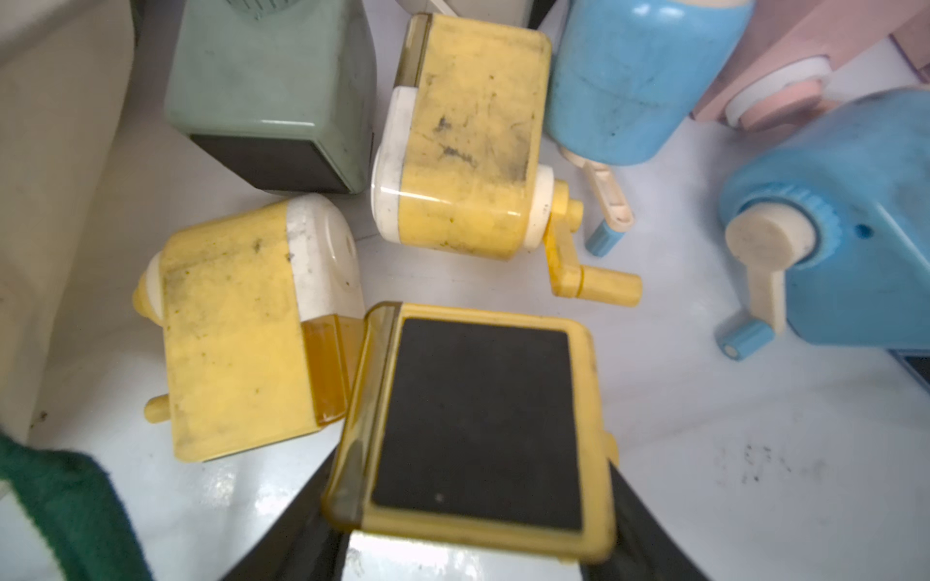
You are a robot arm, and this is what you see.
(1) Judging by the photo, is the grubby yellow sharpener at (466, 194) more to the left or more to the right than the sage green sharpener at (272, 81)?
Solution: Right
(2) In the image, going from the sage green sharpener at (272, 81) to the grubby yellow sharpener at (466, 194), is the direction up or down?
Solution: Down
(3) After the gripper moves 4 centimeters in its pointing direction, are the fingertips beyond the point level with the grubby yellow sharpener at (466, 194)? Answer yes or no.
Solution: No
